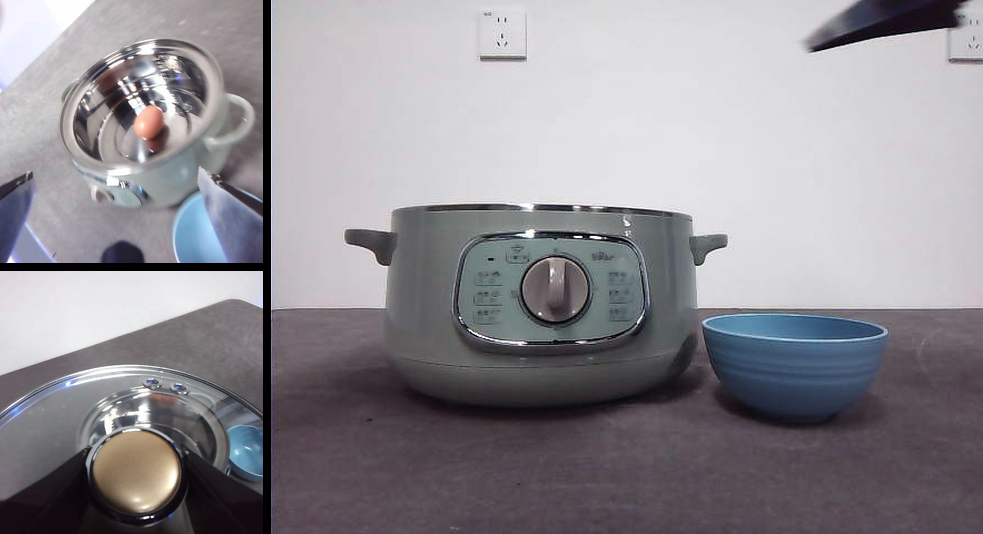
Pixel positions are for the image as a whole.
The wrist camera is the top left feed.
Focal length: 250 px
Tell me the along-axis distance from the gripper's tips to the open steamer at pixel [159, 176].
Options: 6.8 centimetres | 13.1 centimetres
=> 13.1 centimetres
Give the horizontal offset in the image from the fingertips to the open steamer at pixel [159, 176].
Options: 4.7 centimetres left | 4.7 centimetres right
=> 4.7 centimetres right
